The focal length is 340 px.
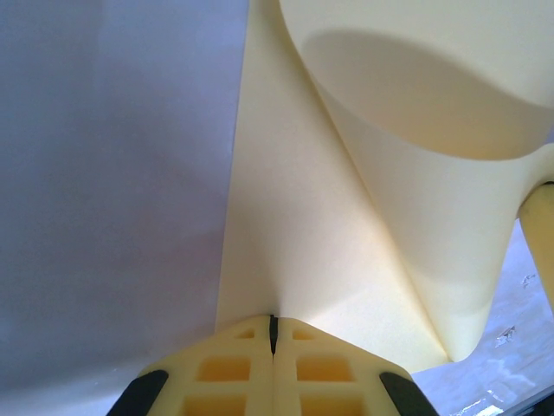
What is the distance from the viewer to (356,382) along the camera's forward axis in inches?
2.38

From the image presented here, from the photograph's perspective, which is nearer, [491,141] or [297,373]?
[297,373]

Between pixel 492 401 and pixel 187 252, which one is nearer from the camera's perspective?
pixel 187 252

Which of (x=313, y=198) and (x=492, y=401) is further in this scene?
(x=492, y=401)

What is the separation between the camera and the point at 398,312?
0.115 m

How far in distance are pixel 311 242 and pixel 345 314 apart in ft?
0.113

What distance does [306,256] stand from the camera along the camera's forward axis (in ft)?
0.283

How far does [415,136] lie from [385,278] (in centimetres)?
4.4

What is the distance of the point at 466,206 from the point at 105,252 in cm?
8.8

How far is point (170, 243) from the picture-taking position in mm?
70

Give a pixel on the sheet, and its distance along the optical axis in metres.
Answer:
[294, 243], 0.083 metres

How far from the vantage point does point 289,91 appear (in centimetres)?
6.3

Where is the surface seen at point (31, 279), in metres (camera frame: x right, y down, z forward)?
(-0.044, 0.013, 0.062)

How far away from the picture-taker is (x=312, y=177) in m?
0.075

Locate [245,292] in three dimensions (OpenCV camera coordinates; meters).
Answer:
(-0.006, 0.020, 0.084)

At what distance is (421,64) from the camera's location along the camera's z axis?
0.073m

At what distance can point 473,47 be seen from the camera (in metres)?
0.077

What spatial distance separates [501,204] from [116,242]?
0.099m
